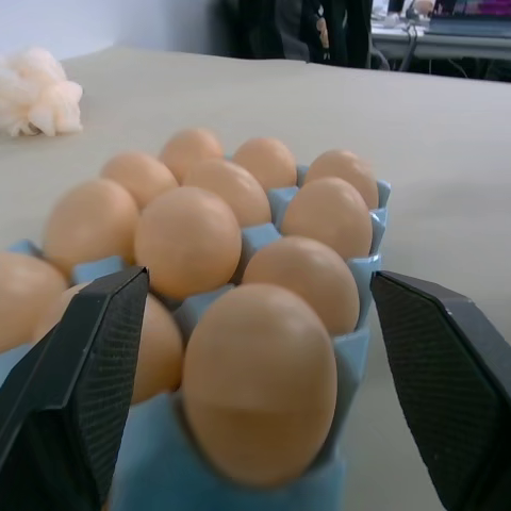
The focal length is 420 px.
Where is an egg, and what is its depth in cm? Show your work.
Location: (258, 378)
Edges: (182, 385), (336, 385)
Span in pixels = 336 − 182 = 154 px
Physical span ≈ 3.8 cm
Depth = focal length × physical span ÷ span in pixels = 420 × 3.8 ÷ 154 = 10.4 cm
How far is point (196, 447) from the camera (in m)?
0.097
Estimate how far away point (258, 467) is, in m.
0.095
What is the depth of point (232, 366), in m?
0.099
